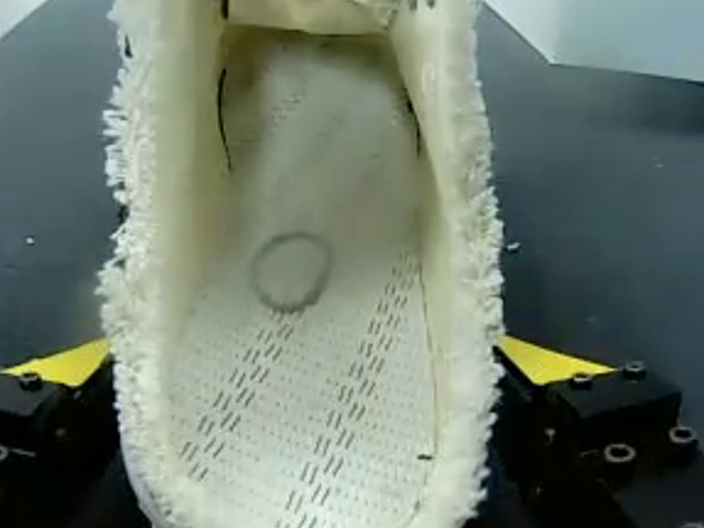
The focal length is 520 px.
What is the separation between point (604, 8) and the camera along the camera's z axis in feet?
0.929

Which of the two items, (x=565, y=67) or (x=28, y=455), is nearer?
(x=28, y=455)

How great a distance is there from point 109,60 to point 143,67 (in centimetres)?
20.4

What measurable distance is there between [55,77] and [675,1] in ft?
1.340

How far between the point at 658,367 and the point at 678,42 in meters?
0.289

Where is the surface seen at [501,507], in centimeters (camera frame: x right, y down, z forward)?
(3.7, 6.1, 11.4)

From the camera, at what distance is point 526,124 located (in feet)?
0.805

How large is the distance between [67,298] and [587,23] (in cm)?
33.1

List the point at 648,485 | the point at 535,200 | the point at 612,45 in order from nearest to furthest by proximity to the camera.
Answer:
the point at 648,485
the point at 535,200
the point at 612,45

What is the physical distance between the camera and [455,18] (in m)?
0.098

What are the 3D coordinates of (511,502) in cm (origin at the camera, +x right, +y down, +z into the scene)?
(3.9, 6.0, 11.5)

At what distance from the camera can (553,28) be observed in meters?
0.298

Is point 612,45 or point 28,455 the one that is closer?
point 28,455

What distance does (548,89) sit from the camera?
0.280 m

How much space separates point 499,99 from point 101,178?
20.3 cm

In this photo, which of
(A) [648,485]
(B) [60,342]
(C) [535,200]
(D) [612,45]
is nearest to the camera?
(A) [648,485]

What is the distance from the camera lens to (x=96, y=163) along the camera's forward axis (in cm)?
18.6

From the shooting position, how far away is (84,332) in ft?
0.432

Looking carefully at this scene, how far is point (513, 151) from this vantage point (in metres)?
0.226

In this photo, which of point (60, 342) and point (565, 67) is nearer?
point (60, 342)

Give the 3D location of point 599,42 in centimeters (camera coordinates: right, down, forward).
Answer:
(17.3, -14.2, 30.1)

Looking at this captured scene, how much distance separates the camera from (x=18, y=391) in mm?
71

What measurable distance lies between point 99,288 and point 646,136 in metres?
0.277
